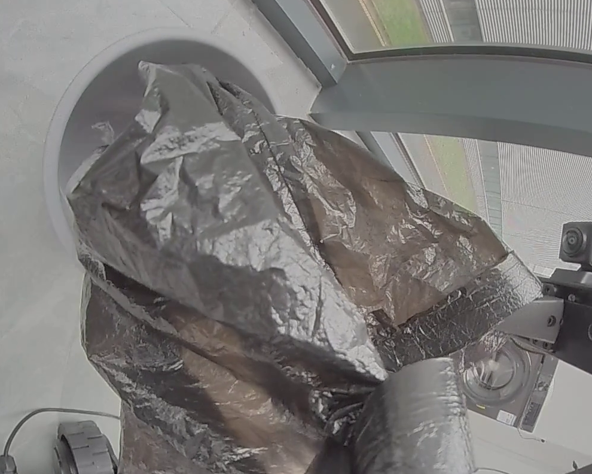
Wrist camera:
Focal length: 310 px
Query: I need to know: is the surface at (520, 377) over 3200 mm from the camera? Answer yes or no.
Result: No.
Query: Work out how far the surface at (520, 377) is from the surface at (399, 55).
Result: 1819 mm.
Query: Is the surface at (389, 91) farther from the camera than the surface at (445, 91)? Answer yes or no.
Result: Yes.
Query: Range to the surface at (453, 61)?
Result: 492 mm.
